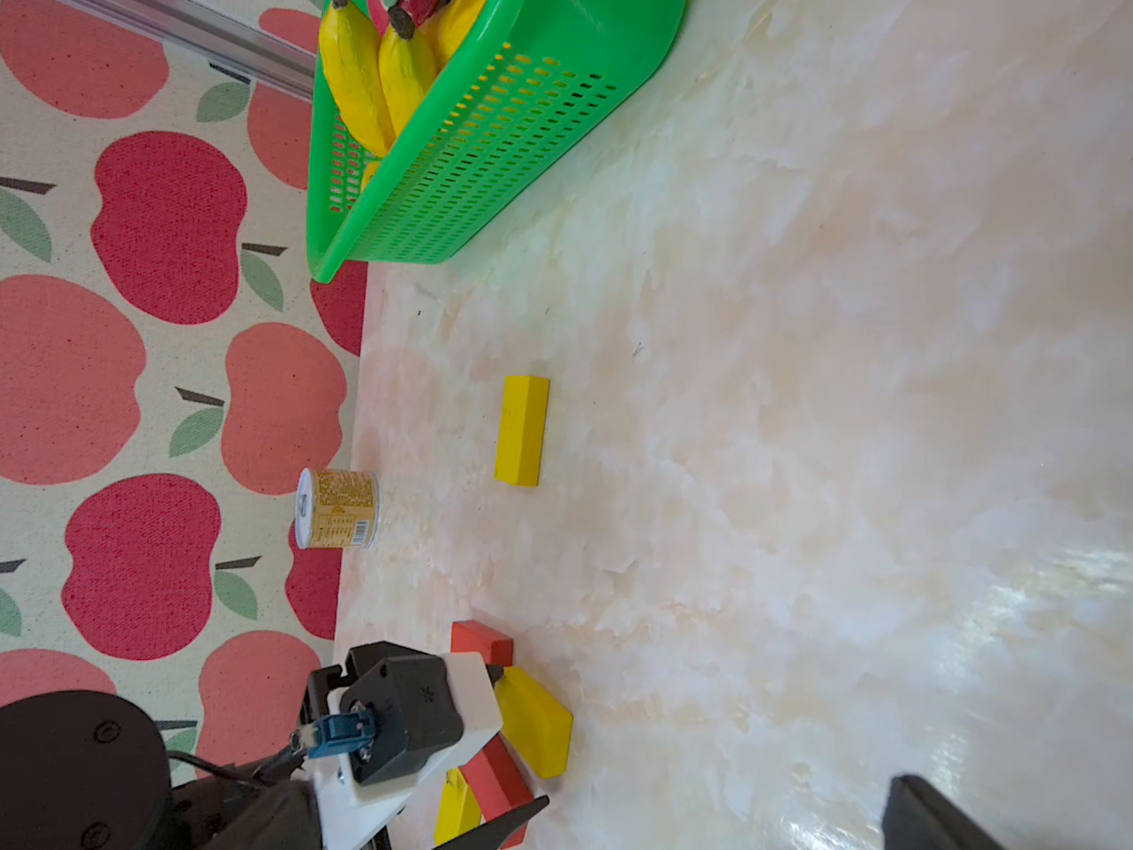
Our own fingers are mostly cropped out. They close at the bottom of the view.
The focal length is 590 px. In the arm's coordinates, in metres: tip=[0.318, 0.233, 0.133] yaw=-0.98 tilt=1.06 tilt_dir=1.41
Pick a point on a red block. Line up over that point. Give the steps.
Red block: at (468, 629)
Spot straight below the gripper: (939, 722)
Offset right in the picture ~ -0.285 m
Offset up in the picture ~ 0.011 m
Picture right, in the arm's axes = (cos(yaw), sin(yaw)) = (cos(-0.98), sin(-0.98)) = (0.557, -0.830)
Picture up, in the arm's axes = (-sin(yaw), cos(yaw)) = (0.830, 0.557)
Move = offset right * picture right + offset up * picture up = -0.285 * (0.557, -0.830) + 0.011 * (0.830, 0.557) = (-0.150, 0.243) m
Target = tip + move = (0.318, 0.233) + (-0.150, 0.243) = (0.168, 0.476) m
Distance to move = sqrt((-0.150)**2 + 0.243**2) = 0.286 m
Lined up before moving (within 0.02 m)? 0.286 >= 0.02, so no
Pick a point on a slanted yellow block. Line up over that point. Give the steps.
Slanted yellow block: at (462, 806)
Spot straight below the gripper: (939, 722)
Offset right in the picture ~ -0.291 m
Offset up in the picture ~ -0.093 m
Picture right, in the arm's axes = (cos(yaw), sin(yaw)) = (cos(-0.98), sin(-0.98)) = (0.557, -0.830)
Picture up, in the arm's axes = (-sin(yaw), cos(yaw)) = (0.830, 0.557)
Move = offset right * picture right + offset up * picture up = -0.291 * (0.557, -0.830) + (-0.093) * (0.830, 0.557) = (-0.239, 0.190) m
Target = tip + move = (0.318, 0.233) + (-0.239, 0.190) = (0.079, 0.423) m
Distance to move = sqrt((-0.239)**2 + 0.190**2) = 0.305 m
Lined up before moving (within 0.02 m)? 0.305 >= 0.02, so no
